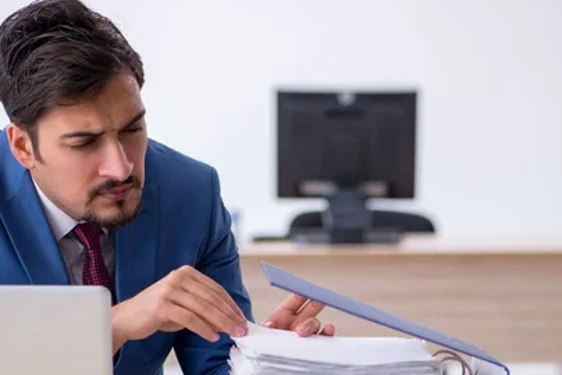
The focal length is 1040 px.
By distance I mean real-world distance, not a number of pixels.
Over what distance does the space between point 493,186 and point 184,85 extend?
1859mm

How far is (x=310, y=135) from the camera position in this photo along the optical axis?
13.4 feet

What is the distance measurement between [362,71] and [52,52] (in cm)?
442

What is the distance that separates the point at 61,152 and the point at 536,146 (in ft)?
15.3

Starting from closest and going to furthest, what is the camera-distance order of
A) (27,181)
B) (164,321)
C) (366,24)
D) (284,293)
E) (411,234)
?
(164,321) → (27,181) → (284,293) → (411,234) → (366,24)

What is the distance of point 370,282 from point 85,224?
2.26 metres

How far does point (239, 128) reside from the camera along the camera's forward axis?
19.6 ft

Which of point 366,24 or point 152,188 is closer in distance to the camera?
point 152,188

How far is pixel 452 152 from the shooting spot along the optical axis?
5996mm

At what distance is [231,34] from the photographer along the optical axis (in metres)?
5.92

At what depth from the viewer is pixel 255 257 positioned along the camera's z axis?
12.8 feet

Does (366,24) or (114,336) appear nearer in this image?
(114,336)

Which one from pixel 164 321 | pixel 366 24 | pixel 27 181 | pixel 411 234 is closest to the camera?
pixel 164 321

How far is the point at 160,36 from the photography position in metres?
5.93

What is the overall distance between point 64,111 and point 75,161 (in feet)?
0.27

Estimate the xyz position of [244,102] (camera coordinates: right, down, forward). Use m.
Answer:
(-0.21, -0.49, 5.96)

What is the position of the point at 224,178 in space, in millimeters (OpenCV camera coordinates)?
(-324, -52, 5989)

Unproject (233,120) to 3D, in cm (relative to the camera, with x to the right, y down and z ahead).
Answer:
(-28, -39, 597)

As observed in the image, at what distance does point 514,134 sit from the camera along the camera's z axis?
5988 mm

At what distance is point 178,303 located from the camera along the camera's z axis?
4.73 ft

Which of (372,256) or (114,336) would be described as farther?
(372,256)

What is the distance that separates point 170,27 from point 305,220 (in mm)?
2040

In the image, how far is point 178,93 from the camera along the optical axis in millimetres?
5964
